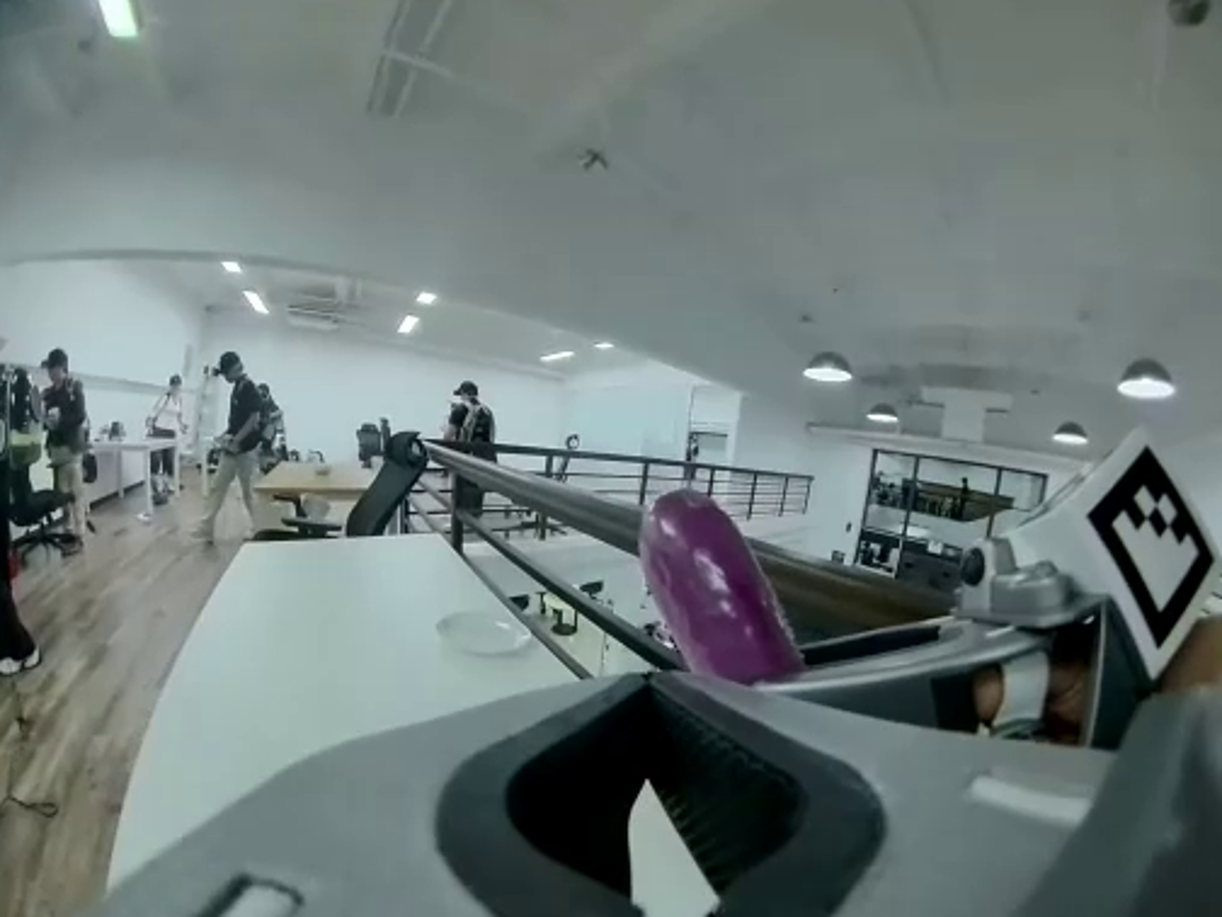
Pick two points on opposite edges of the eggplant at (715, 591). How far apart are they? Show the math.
Actual span ≈ 4.7 cm
Opposite edges: (662, 618), (760, 570)
Span in pixels = √((760 - 662)² + (618 - 570)²) = 109 px
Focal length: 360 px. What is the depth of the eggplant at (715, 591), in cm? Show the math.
Distance from the camera = focal length · actual span / span in pixels = 360 · 4.7 / 109 = 15.5 cm
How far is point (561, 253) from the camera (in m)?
2.87
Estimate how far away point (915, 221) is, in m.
2.36
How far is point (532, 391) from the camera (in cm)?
760.4
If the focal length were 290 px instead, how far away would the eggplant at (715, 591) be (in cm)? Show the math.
Distance from the camera = focal length · actual span / span in pixels = 290 · 4.7 / 109 = 12.5 cm
